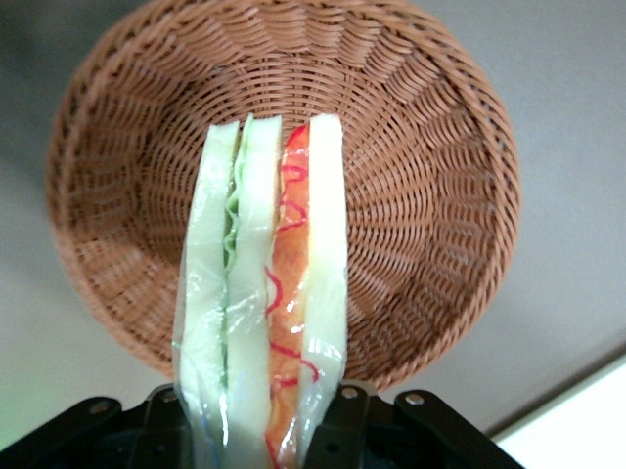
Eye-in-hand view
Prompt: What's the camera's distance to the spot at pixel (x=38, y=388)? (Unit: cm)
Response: Close to 36.0 centimeters.

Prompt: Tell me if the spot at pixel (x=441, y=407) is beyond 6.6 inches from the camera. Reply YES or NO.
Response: NO

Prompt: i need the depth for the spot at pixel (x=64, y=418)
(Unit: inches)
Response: The spot at pixel (x=64, y=418) sits about 4.0 inches away.

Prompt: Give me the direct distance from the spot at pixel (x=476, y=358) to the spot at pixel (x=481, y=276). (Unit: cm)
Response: Around 14.7 centimeters.

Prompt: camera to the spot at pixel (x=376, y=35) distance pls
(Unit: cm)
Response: It's 20.2 centimeters away.

